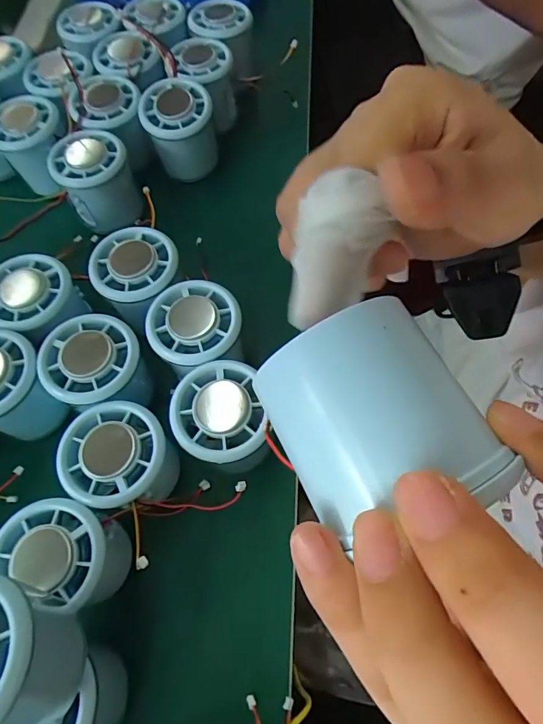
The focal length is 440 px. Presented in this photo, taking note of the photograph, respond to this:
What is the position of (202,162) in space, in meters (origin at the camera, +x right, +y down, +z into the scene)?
(-0.059, -0.171, 0.374)

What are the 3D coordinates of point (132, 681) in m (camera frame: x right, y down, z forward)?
(-0.076, 0.174, 0.239)

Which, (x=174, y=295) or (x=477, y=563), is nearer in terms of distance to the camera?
(x=477, y=563)

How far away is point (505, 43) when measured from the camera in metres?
0.551

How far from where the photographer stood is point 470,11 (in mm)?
578

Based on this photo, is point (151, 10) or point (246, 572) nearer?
point (246, 572)

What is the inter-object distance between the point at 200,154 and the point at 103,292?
0.162 meters

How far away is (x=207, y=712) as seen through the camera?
0.230 meters

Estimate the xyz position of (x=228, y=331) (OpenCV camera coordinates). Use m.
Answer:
(-0.026, -0.018, 0.262)

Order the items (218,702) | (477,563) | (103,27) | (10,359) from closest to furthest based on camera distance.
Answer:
(477,563) → (218,702) → (10,359) → (103,27)

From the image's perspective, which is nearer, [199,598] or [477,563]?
[477,563]

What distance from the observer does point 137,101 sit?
351mm

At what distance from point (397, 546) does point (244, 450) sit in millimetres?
150

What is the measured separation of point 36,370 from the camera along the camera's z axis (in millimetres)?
253

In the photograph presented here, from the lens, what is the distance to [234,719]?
0.227 meters

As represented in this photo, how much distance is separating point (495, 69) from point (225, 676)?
28.69 inches

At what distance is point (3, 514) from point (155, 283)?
6.68 inches

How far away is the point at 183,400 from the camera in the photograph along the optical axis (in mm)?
244

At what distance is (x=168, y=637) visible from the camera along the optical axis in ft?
0.807

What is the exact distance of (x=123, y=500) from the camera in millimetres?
226

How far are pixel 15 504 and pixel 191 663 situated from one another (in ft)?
0.466

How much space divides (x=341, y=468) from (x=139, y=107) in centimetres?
35.4

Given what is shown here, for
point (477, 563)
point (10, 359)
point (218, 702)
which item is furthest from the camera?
point (10, 359)
